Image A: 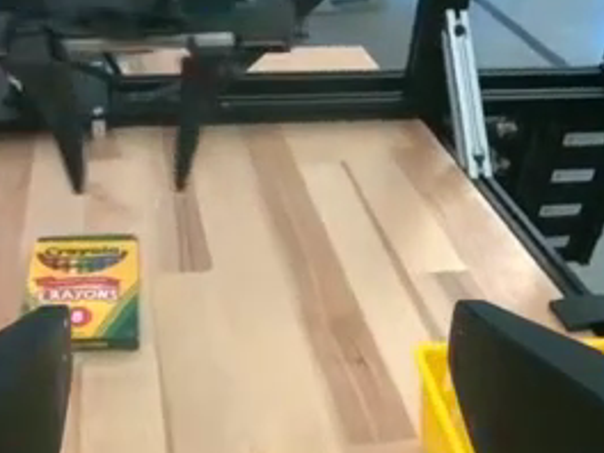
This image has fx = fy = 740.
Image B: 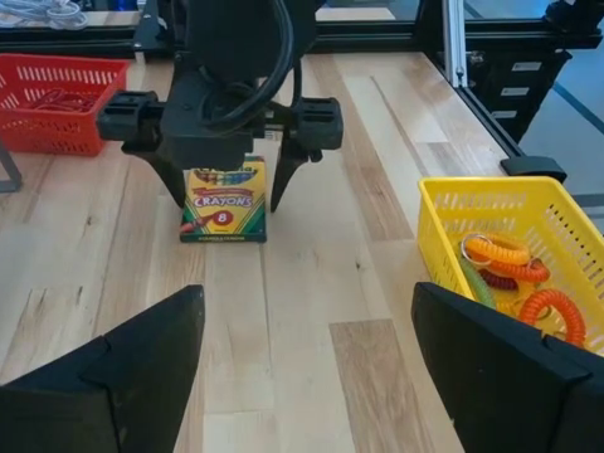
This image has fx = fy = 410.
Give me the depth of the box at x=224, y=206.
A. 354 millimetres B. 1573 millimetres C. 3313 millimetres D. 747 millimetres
A
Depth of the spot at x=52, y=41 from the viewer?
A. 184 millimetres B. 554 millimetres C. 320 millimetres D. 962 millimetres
B
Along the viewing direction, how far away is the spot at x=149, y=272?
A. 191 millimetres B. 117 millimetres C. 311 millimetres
C
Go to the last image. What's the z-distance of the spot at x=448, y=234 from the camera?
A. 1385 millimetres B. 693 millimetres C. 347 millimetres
C
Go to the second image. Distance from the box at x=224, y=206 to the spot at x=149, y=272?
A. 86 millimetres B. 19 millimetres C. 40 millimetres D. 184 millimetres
A
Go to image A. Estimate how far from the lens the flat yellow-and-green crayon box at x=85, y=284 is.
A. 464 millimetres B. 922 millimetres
A
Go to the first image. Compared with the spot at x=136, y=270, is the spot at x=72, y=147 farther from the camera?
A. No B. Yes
A
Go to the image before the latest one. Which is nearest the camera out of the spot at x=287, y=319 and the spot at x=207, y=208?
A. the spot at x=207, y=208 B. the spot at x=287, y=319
B
